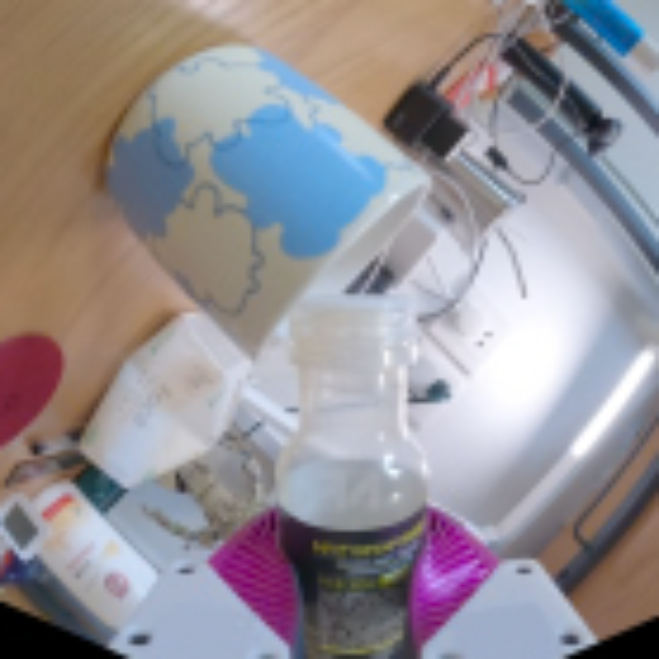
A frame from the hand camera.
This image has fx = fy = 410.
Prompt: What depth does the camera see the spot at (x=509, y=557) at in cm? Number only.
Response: 47.8

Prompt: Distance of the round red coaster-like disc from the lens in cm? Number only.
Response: 14.2

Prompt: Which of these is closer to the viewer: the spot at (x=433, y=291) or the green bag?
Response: Not visible.

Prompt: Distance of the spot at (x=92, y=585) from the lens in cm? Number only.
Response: 24.4

